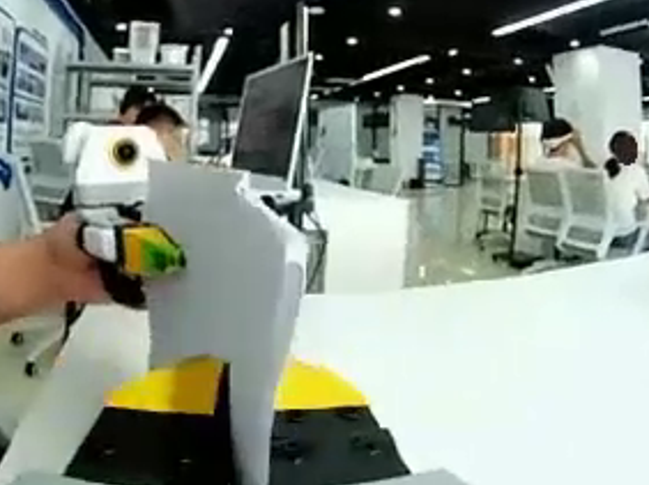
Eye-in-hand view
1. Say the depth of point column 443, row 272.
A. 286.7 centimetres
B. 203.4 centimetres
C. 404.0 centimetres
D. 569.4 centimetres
C
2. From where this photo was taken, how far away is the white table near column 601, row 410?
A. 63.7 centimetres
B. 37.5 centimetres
B
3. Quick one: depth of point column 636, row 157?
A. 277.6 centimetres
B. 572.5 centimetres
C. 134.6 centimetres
A
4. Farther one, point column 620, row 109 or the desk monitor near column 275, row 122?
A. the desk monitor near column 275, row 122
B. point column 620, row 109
B
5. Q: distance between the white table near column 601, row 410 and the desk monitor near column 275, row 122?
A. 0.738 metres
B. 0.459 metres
A
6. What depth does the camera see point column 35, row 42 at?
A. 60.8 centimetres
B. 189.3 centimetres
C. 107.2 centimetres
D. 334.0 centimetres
D
